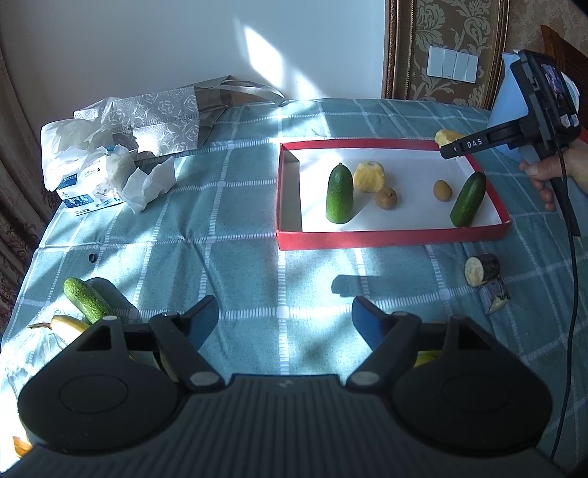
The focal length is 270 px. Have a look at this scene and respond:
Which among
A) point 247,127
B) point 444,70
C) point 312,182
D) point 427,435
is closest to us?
point 427,435

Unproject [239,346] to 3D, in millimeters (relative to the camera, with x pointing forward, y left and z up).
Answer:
(250, 45, -110)

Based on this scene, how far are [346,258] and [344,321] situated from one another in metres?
0.076

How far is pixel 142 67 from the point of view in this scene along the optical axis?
62.4 centimetres

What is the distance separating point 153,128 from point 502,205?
595 mm

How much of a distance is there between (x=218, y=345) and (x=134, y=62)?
80.8cm

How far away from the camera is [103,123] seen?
41.7cm

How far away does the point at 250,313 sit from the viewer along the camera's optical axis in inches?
10.61

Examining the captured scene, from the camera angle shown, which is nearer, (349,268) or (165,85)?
(349,268)

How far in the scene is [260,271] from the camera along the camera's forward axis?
0.986ft

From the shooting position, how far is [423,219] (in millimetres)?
328

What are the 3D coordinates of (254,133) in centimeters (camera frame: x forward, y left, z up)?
(49.7, 5.7, 19.1)

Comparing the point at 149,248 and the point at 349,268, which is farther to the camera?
the point at 149,248

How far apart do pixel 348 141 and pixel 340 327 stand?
285 mm

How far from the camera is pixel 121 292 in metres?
0.295

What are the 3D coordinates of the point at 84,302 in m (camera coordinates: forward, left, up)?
(0.253, 0.236, -0.080)

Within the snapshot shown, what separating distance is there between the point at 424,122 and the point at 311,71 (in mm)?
362

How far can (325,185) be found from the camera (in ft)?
1.258

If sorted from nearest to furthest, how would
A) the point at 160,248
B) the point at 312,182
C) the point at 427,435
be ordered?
the point at 427,435
the point at 160,248
the point at 312,182

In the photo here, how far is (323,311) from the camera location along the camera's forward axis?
268 millimetres

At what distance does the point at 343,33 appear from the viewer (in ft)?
1.916

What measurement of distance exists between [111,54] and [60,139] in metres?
0.467

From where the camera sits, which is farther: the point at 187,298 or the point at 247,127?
the point at 247,127
